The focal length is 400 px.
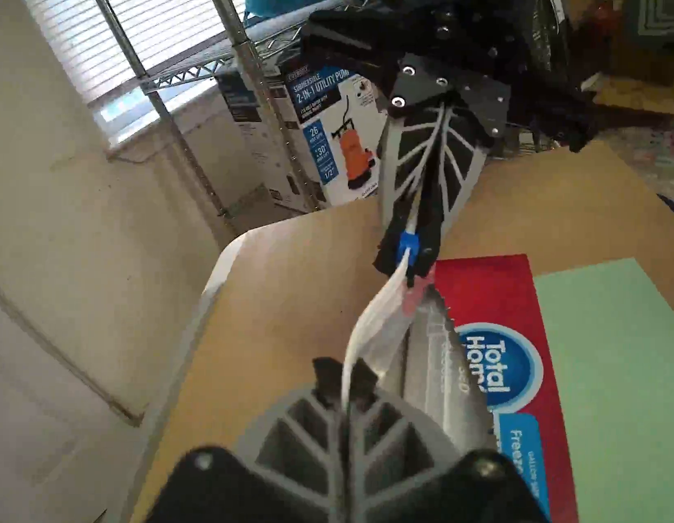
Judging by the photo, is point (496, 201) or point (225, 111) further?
point (225, 111)

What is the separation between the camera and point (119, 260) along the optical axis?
3.188ft

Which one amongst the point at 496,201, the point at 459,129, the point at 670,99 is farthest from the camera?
the point at 670,99

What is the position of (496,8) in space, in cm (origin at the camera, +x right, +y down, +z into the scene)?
(7.0, -11.2, 16.3)

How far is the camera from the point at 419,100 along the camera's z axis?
0.168 m

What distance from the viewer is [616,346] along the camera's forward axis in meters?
0.240

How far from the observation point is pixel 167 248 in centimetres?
105.2

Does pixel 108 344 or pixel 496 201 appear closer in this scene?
pixel 496 201

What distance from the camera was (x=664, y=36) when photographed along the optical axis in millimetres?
1412

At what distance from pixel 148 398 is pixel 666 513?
1.212 meters

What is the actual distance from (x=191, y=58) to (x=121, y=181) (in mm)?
334

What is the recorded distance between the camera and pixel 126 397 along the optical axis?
1057 mm

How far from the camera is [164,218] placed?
1032 millimetres

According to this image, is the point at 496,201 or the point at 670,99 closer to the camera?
the point at 496,201

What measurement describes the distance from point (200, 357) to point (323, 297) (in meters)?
0.131

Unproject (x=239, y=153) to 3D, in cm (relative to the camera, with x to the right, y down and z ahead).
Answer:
(-27.8, -31.1, 113.7)

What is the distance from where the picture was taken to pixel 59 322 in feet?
2.958

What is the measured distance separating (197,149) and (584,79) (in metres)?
1.757

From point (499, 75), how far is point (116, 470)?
4.542ft

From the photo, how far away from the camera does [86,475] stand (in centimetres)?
103.6

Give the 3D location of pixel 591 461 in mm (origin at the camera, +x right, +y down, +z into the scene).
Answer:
(138, 108, 193)

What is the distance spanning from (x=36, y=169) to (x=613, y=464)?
1055mm

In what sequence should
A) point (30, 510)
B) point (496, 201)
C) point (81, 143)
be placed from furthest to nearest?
point (30, 510) → point (81, 143) → point (496, 201)
